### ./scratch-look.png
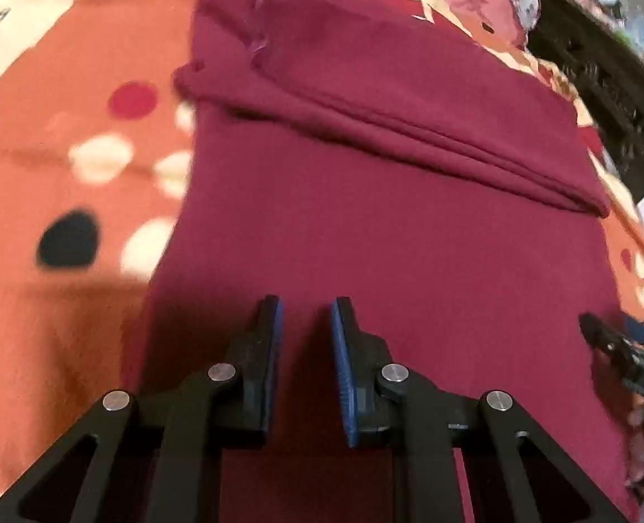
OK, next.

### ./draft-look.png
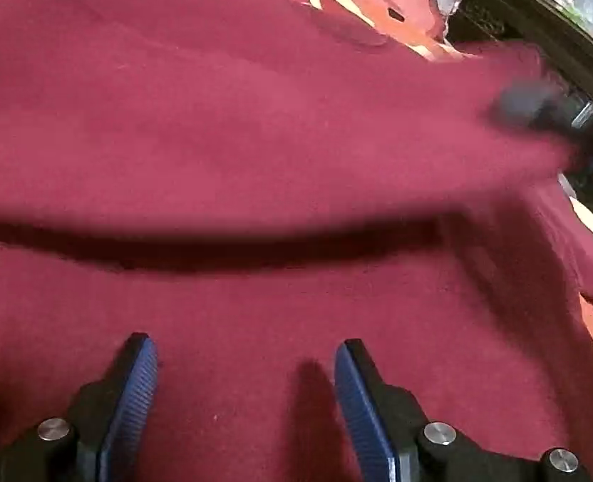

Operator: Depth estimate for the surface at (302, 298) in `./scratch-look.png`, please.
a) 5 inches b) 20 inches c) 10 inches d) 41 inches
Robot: a) 5 inches
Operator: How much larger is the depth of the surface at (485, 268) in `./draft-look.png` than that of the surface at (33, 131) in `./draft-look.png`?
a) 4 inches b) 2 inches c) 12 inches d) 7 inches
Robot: a) 4 inches
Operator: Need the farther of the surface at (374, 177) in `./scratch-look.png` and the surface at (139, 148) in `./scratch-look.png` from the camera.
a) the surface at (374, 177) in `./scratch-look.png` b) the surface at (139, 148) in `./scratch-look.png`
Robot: a) the surface at (374, 177) in `./scratch-look.png`
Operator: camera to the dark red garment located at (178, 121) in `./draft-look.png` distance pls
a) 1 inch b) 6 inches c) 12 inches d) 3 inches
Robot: b) 6 inches
